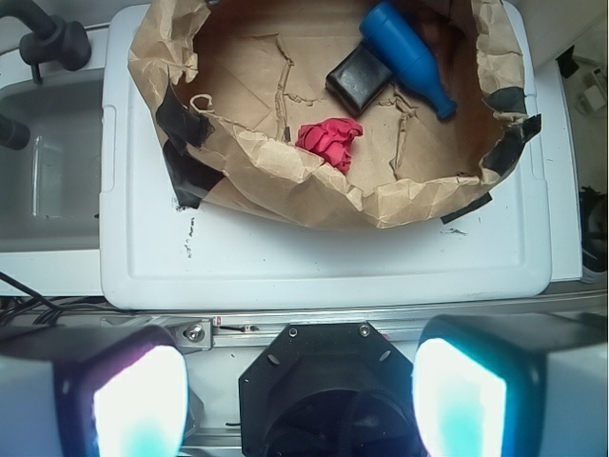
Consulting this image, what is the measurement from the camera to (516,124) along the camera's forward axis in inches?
7.02

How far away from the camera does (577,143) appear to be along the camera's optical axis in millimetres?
270

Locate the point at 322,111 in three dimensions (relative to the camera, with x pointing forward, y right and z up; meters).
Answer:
(0.282, 0.030, 0.109)

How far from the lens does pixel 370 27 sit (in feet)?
0.830

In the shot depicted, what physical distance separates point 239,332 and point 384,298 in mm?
129

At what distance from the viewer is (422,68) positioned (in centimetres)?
25.2

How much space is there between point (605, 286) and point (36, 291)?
0.537 m

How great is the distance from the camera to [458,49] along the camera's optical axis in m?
0.264

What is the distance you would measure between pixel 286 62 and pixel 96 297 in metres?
0.276

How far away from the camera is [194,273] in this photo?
275mm

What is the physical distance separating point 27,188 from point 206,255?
0.626 feet

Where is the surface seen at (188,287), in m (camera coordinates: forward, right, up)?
(0.273, -0.088, -0.047)

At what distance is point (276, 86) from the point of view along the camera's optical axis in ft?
0.927

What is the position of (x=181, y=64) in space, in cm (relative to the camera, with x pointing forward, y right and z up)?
(19.3, -6.8, 10.7)

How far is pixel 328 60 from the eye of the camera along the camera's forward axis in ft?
0.928

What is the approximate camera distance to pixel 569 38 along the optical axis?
229mm

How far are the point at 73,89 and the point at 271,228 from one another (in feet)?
0.775

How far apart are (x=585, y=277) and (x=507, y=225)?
9.3 cm
